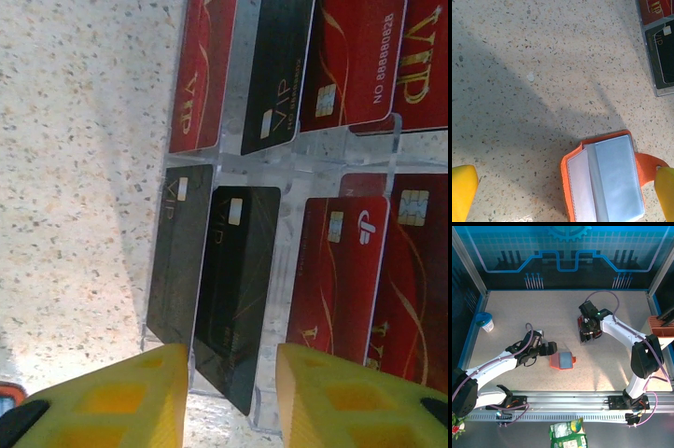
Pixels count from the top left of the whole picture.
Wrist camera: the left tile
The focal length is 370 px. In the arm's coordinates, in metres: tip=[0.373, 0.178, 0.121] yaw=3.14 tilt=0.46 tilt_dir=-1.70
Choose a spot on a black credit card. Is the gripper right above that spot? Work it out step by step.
Black credit card: pixel (239, 281)
Going straight down, the gripper lands at: (223, 313)
Error right in the picture ≈ 0.006 m
Error up in the picture ≈ 0.013 m
Picture right, in the arm's axes = (cos(yaw), sin(yaw)) = (cos(3.14), sin(3.14)) = (-1.000, 0.002)
Picture up, in the arm's axes = (-sin(yaw), cos(yaw)) = (-0.002, -1.000)
Move = error right × picture right + error up × picture up = 0.006 × (-1.000, 0.002) + 0.013 × (-0.002, -1.000) = (-0.006, -0.013) m
Target = tip + move = (0.373, 0.178) + (-0.006, -0.013) = (0.367, 0.165) m
Distance to move = √((-0.006)² + (-0.013)²) = 0.014 m
Lined up (within 0.02 m)? 0.014 < 0.02, so yes
